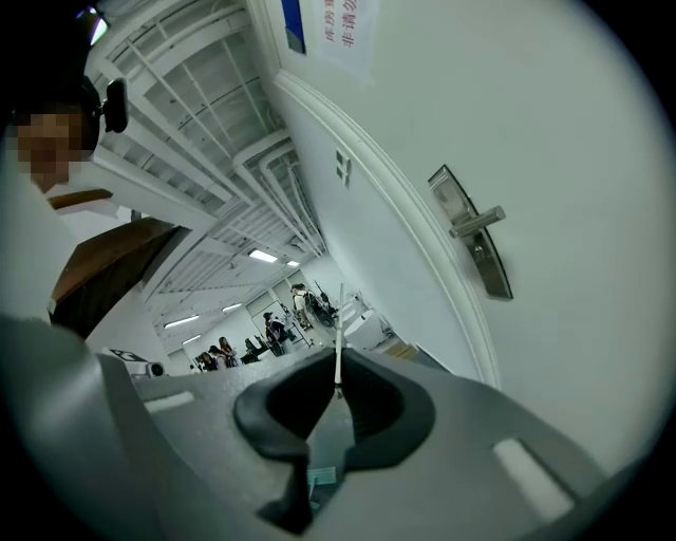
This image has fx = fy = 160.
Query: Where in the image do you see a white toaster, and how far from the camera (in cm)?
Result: I can't spot any white toaster.
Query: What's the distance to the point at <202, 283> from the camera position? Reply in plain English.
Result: Looking through the camera, the point at <202, 283> is about 255.5 centimetres away.
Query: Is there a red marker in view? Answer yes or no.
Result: No.
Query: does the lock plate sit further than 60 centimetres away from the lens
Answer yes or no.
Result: No.
